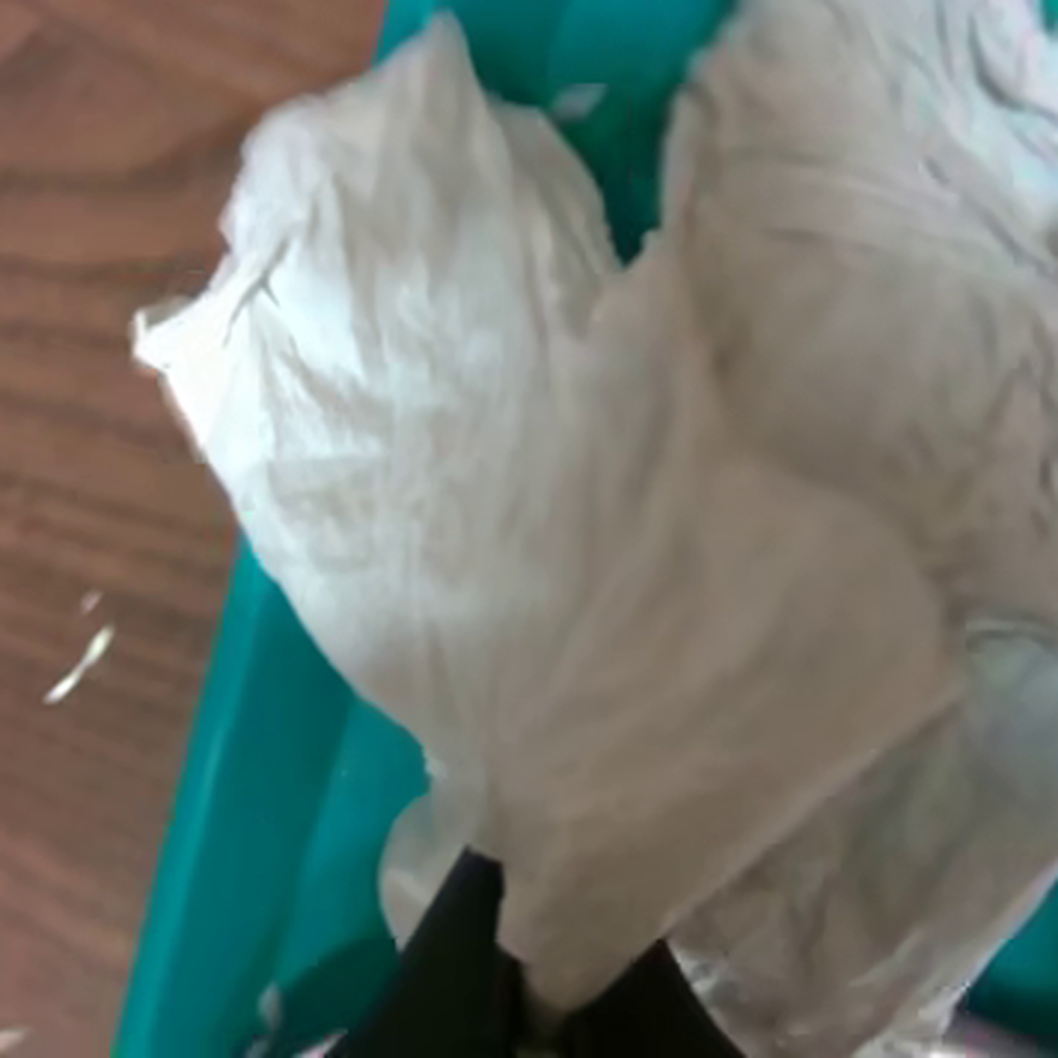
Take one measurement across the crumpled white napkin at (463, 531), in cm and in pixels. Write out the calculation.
Actual size ≈ 5.6 cm
Edges: (321, 648), (700, 337)
Apparent size = √((700 - 321)² + (648 - 337)²) = 490 px
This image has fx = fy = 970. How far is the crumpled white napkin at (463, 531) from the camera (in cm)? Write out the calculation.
Distance from the camera = focal length · actual size / apparent size = 970 · 5.6 / 490 = 11.1 cm
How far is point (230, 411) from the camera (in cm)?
11.4
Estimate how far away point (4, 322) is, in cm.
13.8
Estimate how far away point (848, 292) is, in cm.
10.7
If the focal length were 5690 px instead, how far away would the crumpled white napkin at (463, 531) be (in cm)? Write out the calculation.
Distance from the camera = focal length · actual size / apparent size = 5690 · 5.6 / 490 = 65.0 cm
